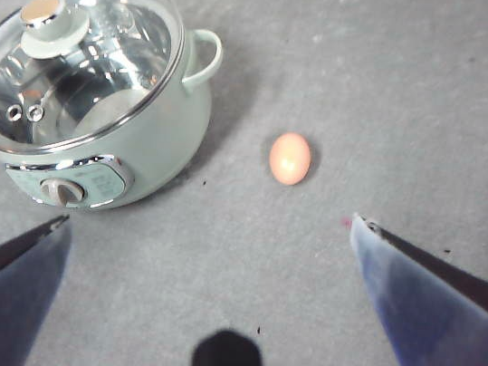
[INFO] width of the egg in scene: 45 mm
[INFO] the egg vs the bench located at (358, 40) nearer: the egg
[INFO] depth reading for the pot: 372 mm
